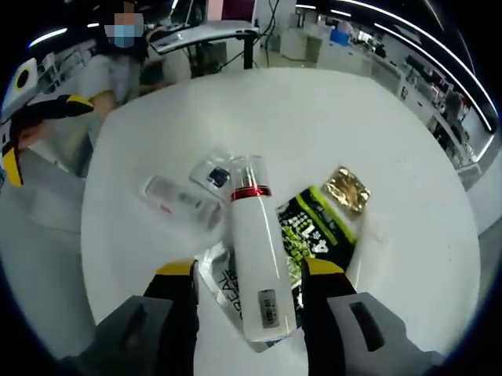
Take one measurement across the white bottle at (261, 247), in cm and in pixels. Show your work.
Real span ≈ 3.7 cm
Edges: (234, 251), (282, 245)
Span in pixels = √((282 - 234)² + (251 - 245)²) = 48 px
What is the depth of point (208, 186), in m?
0.191
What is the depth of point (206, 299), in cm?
12.9
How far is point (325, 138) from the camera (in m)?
0.247
